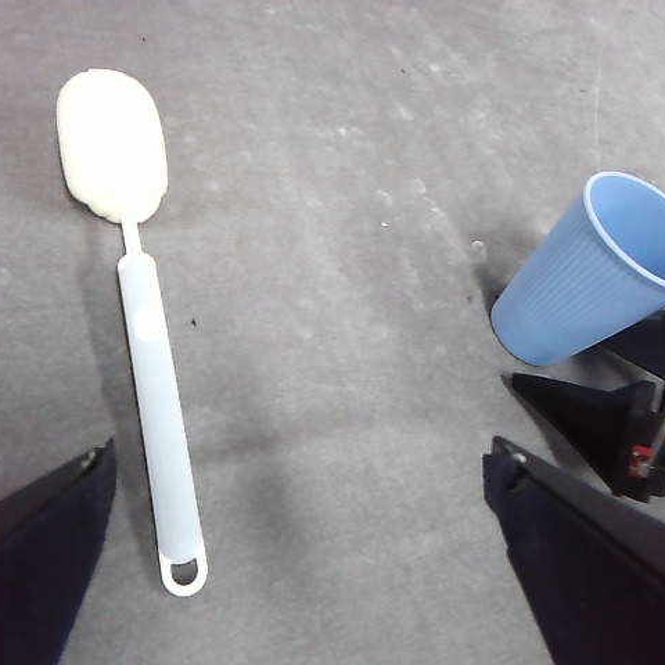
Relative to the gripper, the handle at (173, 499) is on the left.
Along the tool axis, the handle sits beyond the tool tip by 11 cm.
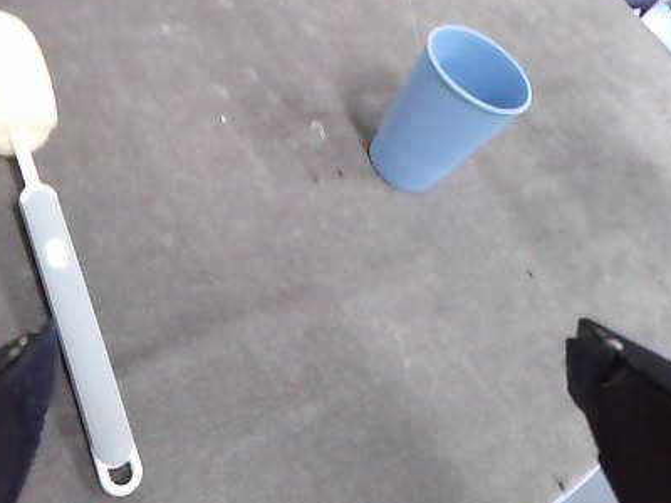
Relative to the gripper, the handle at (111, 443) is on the left.
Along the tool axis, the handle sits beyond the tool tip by 17 cm.
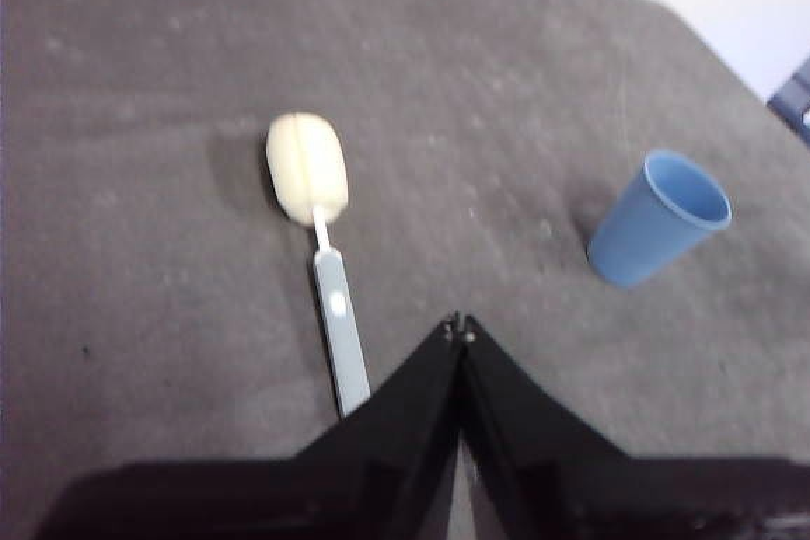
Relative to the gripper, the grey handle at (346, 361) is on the left.
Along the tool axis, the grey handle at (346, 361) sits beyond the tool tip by 21 cm.
